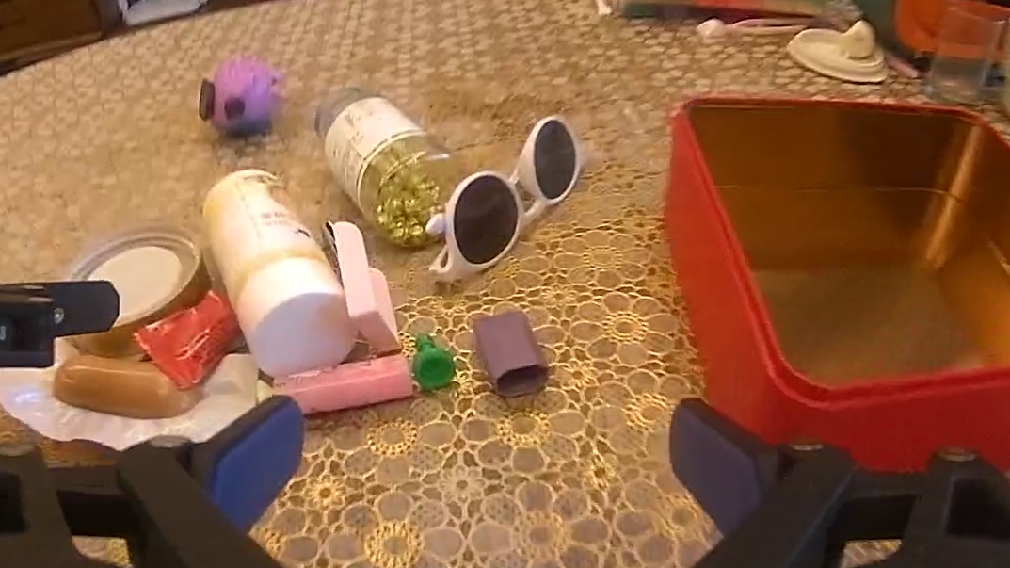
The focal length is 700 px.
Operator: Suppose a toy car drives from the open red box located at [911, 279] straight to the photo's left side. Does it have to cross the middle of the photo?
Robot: yes
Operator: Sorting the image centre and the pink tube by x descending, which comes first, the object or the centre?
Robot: the centre
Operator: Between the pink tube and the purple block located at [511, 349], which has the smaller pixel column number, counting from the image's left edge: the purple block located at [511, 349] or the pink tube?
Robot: the pink tube
